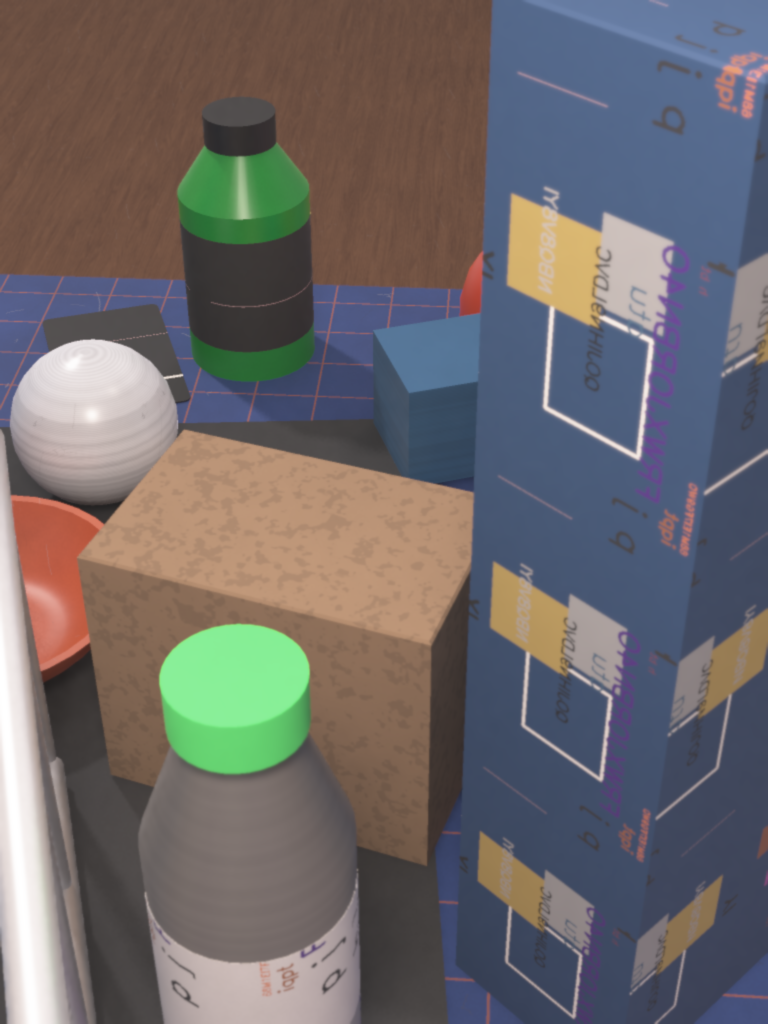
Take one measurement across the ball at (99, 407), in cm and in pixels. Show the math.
Physical size ≈ 6.1 cm
Edges: (37, 482), (142, 356)
Apparent size = √((142 − 37)² + (482 − 356)²) = 164 px
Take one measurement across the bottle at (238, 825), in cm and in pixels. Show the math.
Physical size ≈ 4.6 cm
Edges: (140, 827), (355, 823)
Apparent size = √((355 − 140)² + (827 − 823)²) = 215 px
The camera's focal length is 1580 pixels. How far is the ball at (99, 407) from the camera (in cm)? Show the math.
Depth = focal length × physical size ÷ apparent size = 1580 × 6.1 ÷ 164 = 58.8 cm
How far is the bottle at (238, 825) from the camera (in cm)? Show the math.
Depth = focal length × physical size ÷ apparent size = 1580 × 4.6 ÷ 215 = 33.8 cm
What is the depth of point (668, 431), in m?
0.295
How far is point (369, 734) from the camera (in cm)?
45.0
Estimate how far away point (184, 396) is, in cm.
68.2
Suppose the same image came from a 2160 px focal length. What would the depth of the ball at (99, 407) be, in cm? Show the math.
Depth = focal length × physical size ÷ apparent size = 2160 × 6.1 ÷ 164 = 80.3 cm
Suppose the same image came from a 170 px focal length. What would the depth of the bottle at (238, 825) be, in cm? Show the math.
Depth = focal length × physical size ÷ apparent size = 170 × 4.6 ÷ 215 = 3.6 cm
